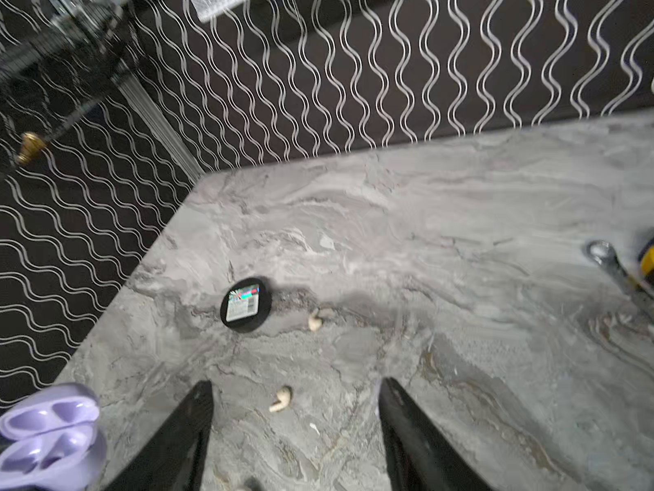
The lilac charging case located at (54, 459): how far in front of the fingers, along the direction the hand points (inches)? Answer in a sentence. The gripper's remaining advance to be level with the lilac charging case located at (54, 459) is 0.8 inches.
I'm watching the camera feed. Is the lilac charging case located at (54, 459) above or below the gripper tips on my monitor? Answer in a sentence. The lilac charging case located at (54, 459) appears below the gripper tips in the photo.
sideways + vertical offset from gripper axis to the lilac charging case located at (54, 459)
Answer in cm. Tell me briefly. It's 13.3 centimetres left and 7.8 centimetres down.
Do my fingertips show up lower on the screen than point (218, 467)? No.
